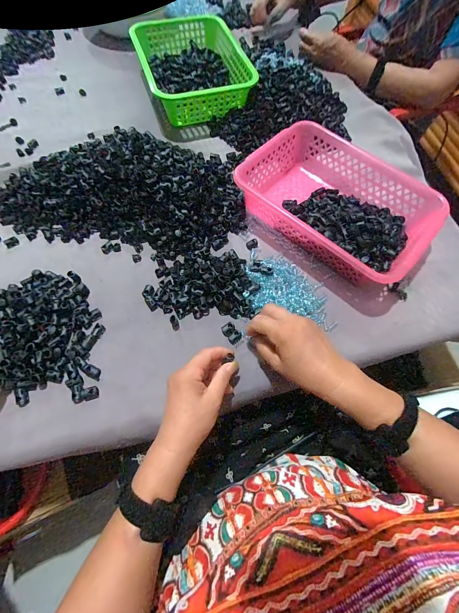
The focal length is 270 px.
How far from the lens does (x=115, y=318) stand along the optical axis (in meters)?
0.412

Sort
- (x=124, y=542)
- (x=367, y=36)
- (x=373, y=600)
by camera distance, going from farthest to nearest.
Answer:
(x=367, y=36) > (x=124, y=542) > (x=373, y=600)

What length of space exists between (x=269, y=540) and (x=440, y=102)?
1.071 meters

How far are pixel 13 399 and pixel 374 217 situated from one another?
586mm

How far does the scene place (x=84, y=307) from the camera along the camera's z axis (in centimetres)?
41.1

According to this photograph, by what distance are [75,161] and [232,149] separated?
30.6cm

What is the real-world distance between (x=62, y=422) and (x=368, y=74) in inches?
38.63

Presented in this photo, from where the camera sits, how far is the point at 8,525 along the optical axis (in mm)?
481

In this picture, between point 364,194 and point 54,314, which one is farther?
point 364,194

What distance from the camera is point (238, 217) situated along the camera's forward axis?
0.489 metres

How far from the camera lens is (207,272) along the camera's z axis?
42.2 cm

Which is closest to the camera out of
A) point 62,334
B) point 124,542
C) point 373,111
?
point 124,542

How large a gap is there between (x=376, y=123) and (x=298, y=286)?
0.480 metres

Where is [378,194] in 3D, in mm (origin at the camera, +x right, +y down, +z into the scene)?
(277, -208, 503)

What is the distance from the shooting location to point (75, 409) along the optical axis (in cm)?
36.1

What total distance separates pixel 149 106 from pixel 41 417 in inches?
26.62

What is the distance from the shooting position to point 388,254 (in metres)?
0.401

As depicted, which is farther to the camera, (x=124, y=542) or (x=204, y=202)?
(x=204, y=202)

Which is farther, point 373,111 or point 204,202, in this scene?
point 373,111

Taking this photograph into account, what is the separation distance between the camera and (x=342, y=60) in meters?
0.688

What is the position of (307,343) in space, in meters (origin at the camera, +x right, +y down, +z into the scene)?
(0.091, 0.044, 0.317)

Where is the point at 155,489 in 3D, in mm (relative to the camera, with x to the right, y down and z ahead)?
(-74, 182, 273)

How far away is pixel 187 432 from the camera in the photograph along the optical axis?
0.966ft
